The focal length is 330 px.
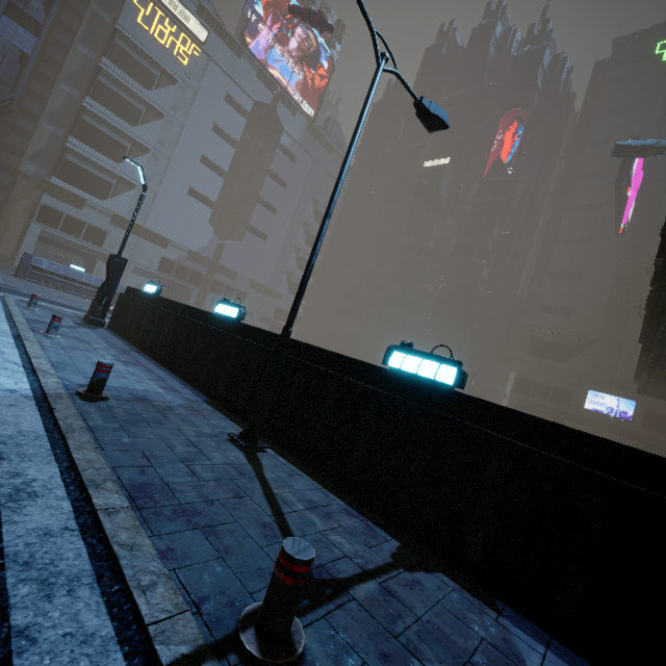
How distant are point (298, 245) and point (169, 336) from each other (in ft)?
223

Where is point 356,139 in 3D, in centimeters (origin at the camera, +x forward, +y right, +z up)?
(609, 43, 353)

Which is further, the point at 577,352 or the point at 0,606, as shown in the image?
the point at 577,352

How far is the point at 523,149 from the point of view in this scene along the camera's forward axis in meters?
64.3

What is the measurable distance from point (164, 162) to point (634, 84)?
78.8 m

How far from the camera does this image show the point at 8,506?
2.55m

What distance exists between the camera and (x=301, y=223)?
74750mm

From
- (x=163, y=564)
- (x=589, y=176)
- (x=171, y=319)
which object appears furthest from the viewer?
(x=589, y=176)

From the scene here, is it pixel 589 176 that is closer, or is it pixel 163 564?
pixel 163 564

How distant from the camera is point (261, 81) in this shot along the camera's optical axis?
2527 inches

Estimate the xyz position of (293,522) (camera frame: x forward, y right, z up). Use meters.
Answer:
(3.72, -0.44, -2.12)

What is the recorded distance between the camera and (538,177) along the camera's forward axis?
6425cm

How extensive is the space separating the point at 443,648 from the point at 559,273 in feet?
216

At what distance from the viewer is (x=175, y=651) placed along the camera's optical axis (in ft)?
6.16

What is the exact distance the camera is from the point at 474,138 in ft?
239

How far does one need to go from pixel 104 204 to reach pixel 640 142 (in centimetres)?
6554

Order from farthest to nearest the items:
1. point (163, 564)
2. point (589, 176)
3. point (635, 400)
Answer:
point (589, 176), point (635, 400), point (163, 564)

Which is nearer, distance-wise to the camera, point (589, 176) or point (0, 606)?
point (0, 606)

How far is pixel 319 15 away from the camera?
30891 mm

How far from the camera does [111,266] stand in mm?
13664

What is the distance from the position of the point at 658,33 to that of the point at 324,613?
92.4 meters

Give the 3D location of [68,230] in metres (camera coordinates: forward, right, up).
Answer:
(46.41, -36.91, 14.28)

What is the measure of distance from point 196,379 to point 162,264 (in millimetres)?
55046
